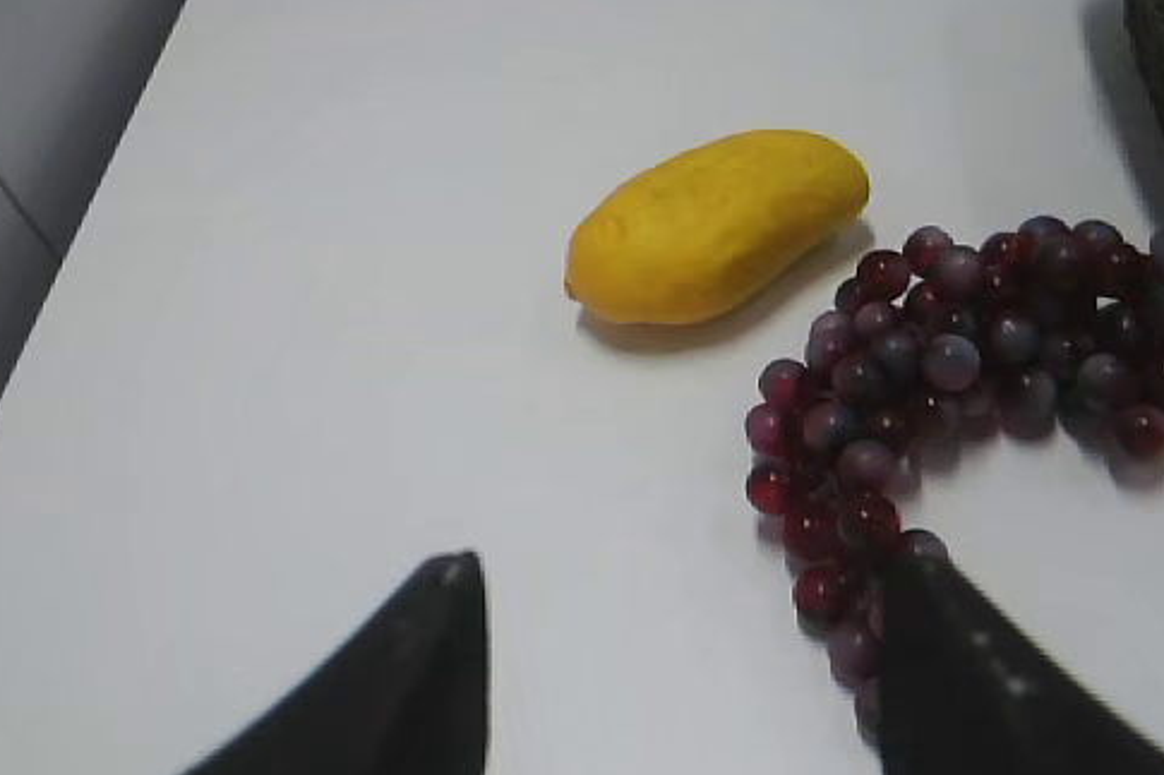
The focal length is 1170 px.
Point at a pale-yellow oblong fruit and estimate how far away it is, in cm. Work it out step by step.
Location: (706, 226)
Opposite edges: (575, 297), (854, 157)
Size in the image = √((854 − 575)² + (297 − 157)²) = 312 px
Real size ≈ 12.7 cm
Distance = focal length × real size ÷ size in the image = 1170 × 12.7 ÷ 312 = 47.6 cm
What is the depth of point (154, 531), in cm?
43.9
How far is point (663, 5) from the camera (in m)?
0.629
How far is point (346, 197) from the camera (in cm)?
55.1
